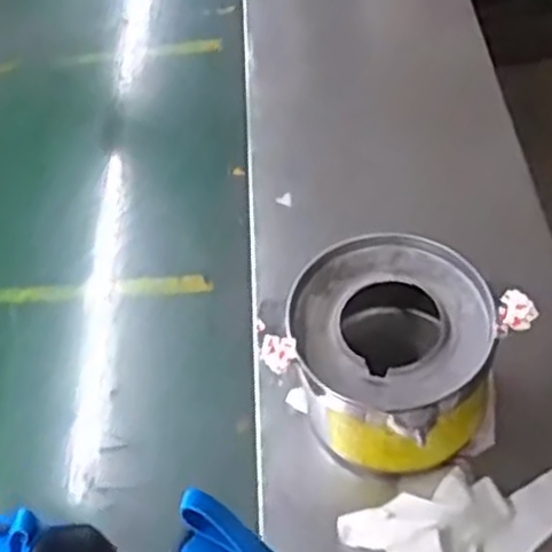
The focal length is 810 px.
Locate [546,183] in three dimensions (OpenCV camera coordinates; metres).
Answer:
(0.521, -0.180, 1.576)

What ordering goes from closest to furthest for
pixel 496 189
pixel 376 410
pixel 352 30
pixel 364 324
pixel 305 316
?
pixel 376 410
pixel 305 316
pixel 364 324
pixel 496 189
pixel 352 30

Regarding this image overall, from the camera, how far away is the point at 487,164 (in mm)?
835

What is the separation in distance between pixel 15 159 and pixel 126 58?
0.197 metres

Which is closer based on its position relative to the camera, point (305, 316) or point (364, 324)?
point (305, 316)

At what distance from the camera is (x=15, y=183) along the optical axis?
40.75 inches

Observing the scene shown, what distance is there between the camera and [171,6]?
94.3cm

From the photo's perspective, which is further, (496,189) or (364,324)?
(496,189)

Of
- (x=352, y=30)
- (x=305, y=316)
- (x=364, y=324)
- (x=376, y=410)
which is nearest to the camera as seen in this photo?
(x=376, y=410)

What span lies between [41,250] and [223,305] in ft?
1.315

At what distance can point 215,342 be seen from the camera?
0.780 metres

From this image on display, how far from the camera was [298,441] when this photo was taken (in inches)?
25.46

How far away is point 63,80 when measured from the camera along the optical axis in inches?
38.30

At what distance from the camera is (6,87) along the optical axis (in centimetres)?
96.9

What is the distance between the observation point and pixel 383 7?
1258 millimetres

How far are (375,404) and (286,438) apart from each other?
0.127 m

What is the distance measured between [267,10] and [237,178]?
0.511 meters

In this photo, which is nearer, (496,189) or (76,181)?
(496,189)

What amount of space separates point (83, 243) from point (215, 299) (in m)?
0.369

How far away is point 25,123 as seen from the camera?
998 millimetres

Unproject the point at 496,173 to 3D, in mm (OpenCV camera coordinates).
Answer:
(223, -105, 826)

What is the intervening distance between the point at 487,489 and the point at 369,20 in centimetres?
87.9

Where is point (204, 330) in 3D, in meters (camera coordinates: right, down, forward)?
(-0.069, 0.051, 0.780)
